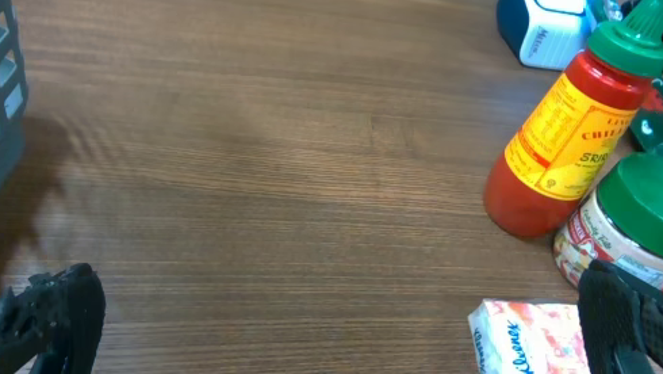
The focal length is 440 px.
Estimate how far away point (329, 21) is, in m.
0.511
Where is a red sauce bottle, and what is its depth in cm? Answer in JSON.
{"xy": [550, 163], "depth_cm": 27.4}
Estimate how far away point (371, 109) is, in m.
0.402
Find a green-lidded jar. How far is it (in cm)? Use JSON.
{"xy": [652, 220], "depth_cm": 24.0}
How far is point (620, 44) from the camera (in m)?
0.232
